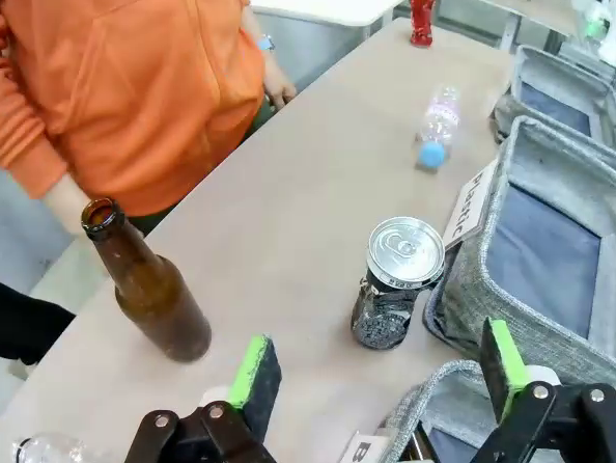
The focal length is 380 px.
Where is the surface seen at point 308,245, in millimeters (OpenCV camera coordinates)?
(1, 15, 412)

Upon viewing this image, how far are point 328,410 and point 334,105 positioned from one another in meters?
0.444

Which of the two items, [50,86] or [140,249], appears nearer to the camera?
[140,249]

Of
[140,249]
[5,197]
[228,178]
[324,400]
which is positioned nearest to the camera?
[140,249]

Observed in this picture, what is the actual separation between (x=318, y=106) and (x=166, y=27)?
0.264 meters

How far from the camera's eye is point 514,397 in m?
0.088

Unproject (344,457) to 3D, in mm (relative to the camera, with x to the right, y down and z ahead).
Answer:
(31, 189, 276)

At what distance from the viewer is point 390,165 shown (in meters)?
0.487

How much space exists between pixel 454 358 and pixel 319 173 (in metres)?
0.276

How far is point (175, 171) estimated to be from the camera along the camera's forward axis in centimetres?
52.4

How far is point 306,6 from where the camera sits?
2.846 feet

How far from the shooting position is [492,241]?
15.72 inches

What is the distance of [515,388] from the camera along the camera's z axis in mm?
88

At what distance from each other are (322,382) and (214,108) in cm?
38.0

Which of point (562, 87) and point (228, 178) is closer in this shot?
point (228, 178)

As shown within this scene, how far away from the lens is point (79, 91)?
0.376 m

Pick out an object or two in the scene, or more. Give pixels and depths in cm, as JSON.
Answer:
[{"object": "black can", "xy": [399, 284], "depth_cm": 24.5}, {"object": "Plastic basket", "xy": [465, 296], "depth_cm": 29.3}, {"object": "brown bottle", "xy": [145, 284], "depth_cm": 23.7}]

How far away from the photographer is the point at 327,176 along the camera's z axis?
0.474 m
